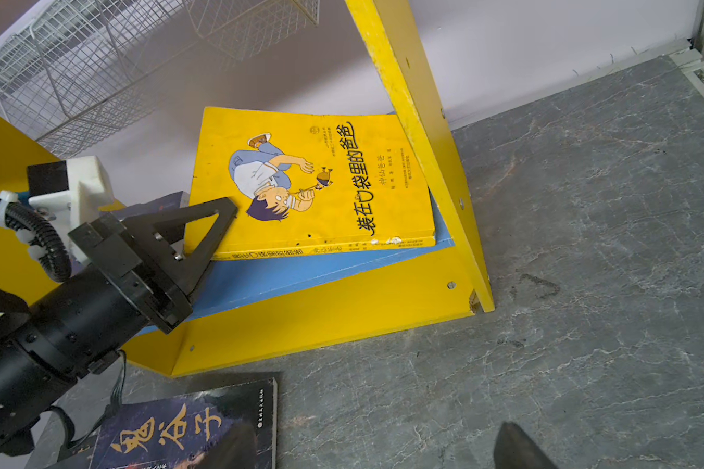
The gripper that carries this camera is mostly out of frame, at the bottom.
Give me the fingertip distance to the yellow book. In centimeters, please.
Approximately 23.8 cm.
